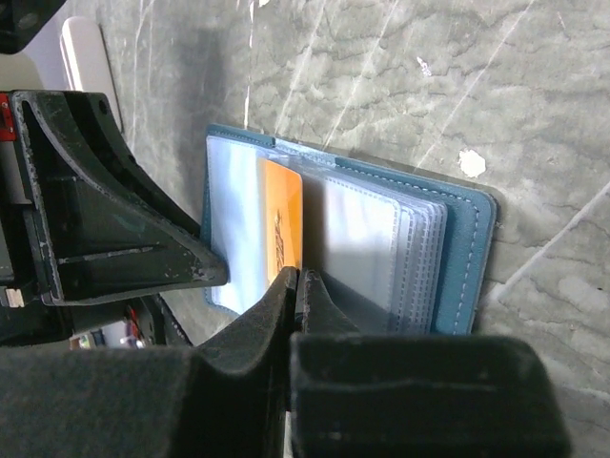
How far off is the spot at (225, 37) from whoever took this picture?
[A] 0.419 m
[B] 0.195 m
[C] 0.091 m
[B] 0.195 m
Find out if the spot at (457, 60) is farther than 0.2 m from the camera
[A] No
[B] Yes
[A] No
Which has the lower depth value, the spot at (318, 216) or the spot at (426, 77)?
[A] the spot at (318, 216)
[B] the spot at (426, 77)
[B] the spot at (426, 77)
